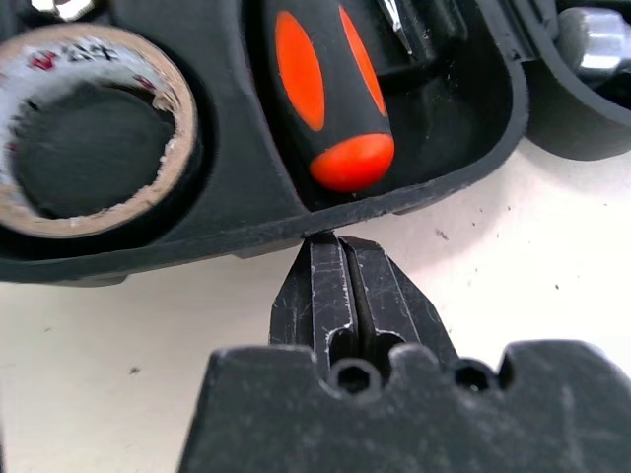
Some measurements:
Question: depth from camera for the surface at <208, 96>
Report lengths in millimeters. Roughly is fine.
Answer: 95 mm.

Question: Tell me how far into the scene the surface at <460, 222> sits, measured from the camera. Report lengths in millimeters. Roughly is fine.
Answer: 125 mm.

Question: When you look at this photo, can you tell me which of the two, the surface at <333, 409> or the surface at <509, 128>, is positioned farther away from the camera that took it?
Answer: The surface at <509, 128>.

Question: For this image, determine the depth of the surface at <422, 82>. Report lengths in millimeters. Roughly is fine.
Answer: 123 mm.

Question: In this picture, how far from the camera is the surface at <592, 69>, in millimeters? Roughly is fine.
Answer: 117 mm.

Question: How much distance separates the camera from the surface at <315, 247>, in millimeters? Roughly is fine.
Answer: 88 mm.

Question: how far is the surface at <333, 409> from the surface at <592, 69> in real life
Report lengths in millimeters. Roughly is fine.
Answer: 129 mm.

